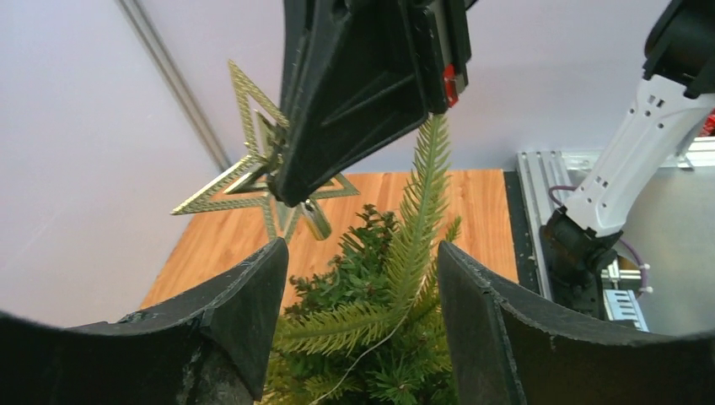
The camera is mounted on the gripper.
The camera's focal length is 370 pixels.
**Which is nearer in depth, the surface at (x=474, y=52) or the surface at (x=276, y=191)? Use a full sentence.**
Between the surface at (x=276, y=191) and the surface at (x=474, y=52), the nearer to the camera turns out to be the surface at (x=276, y=191).

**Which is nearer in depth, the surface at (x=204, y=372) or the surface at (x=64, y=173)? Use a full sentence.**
Between the surface at (x=64, y=173) and the surface at (x=204, y=372), the nearer to the camera turns out to be the surface at (x=204, y=372).

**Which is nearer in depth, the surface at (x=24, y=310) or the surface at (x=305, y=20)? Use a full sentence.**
Between the surface at (x=305, y=20) and the surface at (x=24, y=310), the nearer to the camera turns out to be the surface at (x=305, y=20).

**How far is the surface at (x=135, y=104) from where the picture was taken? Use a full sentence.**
The surface at (x=135, y=104) is at a depth of 70.5 cm.

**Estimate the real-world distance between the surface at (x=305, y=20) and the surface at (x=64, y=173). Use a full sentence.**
The direct distance between the surface at (x=305, y=20) and the surface at (x=64, y=173) works out to 62.5 cm.

